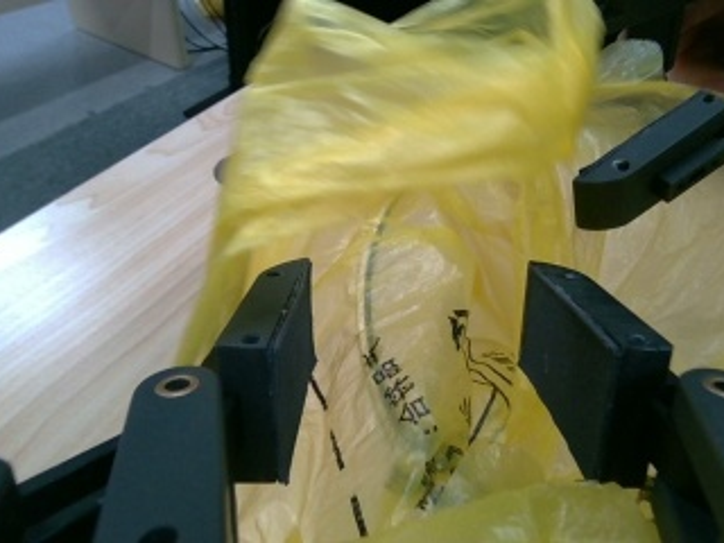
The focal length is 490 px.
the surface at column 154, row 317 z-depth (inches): 11
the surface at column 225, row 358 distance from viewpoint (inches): 3
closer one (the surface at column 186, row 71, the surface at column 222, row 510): surface at column 222, row 510
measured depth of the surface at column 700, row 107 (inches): 4
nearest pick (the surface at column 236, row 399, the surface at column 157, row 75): surface at column 236, row 399
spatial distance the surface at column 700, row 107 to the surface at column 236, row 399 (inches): 5
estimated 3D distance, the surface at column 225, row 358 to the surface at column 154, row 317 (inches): 9
